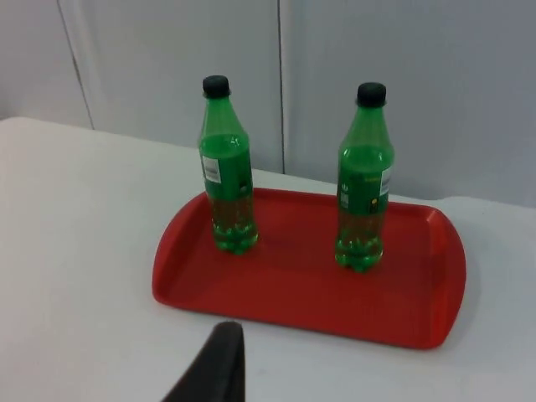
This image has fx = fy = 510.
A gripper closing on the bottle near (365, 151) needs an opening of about 5.6 cm.
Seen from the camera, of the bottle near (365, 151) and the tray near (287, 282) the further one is the tray.
